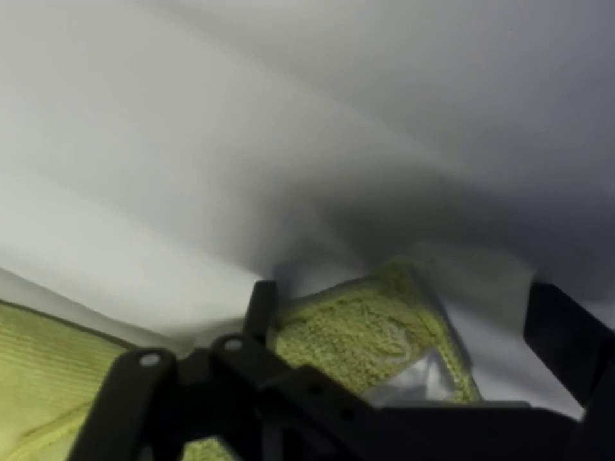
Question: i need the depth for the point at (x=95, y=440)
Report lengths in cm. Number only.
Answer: 8.4

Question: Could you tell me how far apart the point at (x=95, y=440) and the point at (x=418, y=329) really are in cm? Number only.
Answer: 10.7

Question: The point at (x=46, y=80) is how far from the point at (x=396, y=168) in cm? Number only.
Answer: 11.5

